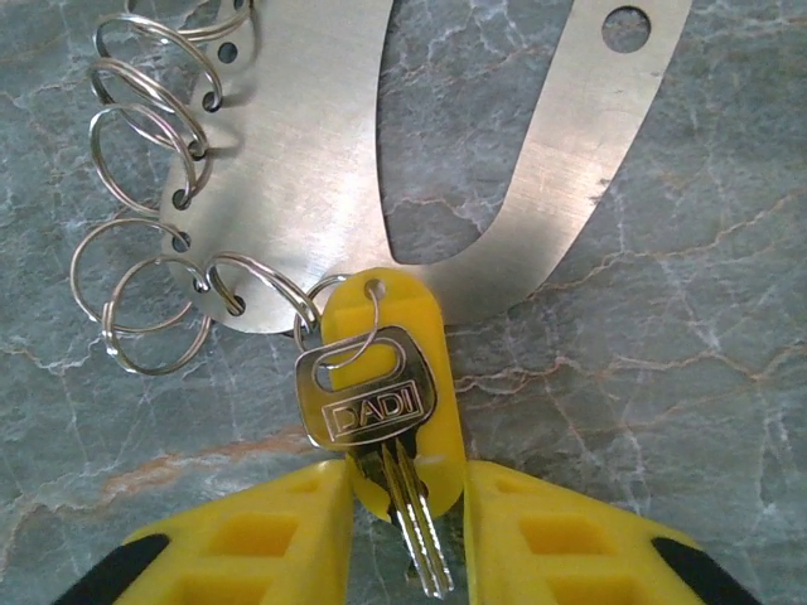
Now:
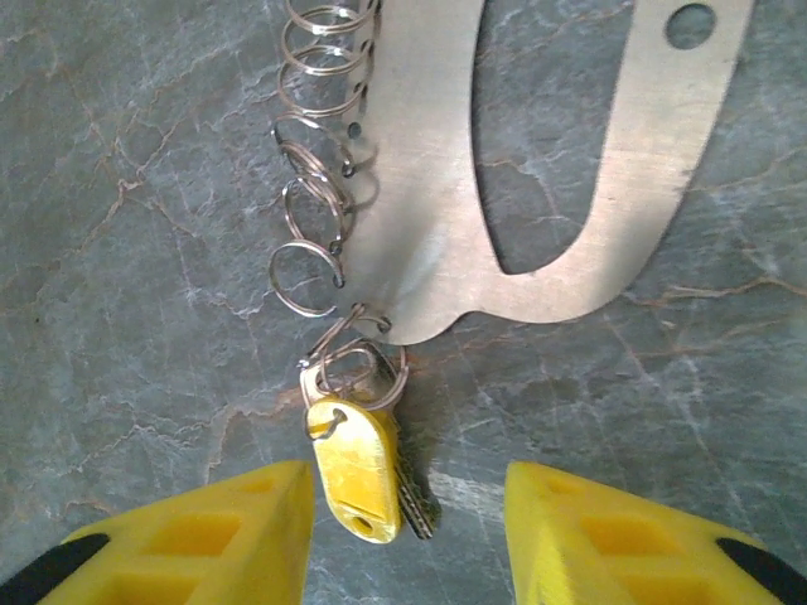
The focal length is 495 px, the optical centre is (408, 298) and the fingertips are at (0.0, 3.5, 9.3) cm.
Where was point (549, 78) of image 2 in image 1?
[493, 112]
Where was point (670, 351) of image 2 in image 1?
[613, 426]
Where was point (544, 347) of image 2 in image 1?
[475, 421]
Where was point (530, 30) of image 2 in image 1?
[473, 53]
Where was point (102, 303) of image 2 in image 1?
out of view
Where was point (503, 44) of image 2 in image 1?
[441, 63]
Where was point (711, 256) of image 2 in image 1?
[658, 326]
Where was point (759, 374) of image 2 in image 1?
[699, 452]
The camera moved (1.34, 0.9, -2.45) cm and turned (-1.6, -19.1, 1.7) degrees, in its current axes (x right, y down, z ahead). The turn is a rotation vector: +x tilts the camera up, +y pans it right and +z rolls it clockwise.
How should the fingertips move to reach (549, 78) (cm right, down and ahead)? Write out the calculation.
In image 1: (493, 112)
Lens distortion: small
With the camera's turn undone = (493, 112) rotated by (1.6, 19.1, -1.7) degrees = (676, 66)
Parallax in x = 676 - 549 = 127 px
Pixels from centre = 676 - 408 = 268 px
Depth = (focal length × move right - pixels from centre × move ahead) / parallax = (495 × 1.34 - 268 × (-2.45)) / 127 = (663.3 - (-656.6)) / 127 = 1319.9 / 127 = 10.4 cm
Right of the camera = (x - centre x) × depth / focal length = (549 - 408) × 10.4 / 495 = 3.0 cm
Down from the camera = (y - centre y) × depth / focal length = (78 - 298) × 10.4 / 495 = -4.6 cm
From the fingertips = (right, down, depth) - fingertips = (3.0, -4.6, 10.4) - (0.0, 3.5, 9.3) = (3.0, -8.1, 1.1) cm
Between the fingers? no
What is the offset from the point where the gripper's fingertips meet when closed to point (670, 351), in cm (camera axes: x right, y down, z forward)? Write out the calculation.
In image 1: (613, 426)
Lens distortion: small
With the camera's turn undone = (613, 426) rotated by (1.6, 19.1, -1.7) degrees = (849, 429)
Parallax in x = 849 - 670 = 179 px
Pixels from centre = 849 - 408 = 441 px
Depth = (focal length × move right - pixels from centre × move ahead) / parallax = (495 × 1.34 - 441 × (-2.45)) / 179 = (663.3 - (-1080.45)) / 179 = 1743.75 / 179 = 9.7 cm
Right of the camera = (x - centre x) × depth / focal length = (670 - 408) × 9.7 / 495 = 5.1 cm
Down from the camera = (y - centre y) × depth / focal length = (351 - 298) × 9.7 / 495 = 1.0 cm
From the fingertips = (right, down, depth) - fingertips = (5.1, 1.0, 9.7) - (0.0, 3.5, 9.3) = (5.1, -2.5, 0.4) cm
Between the fingers? no
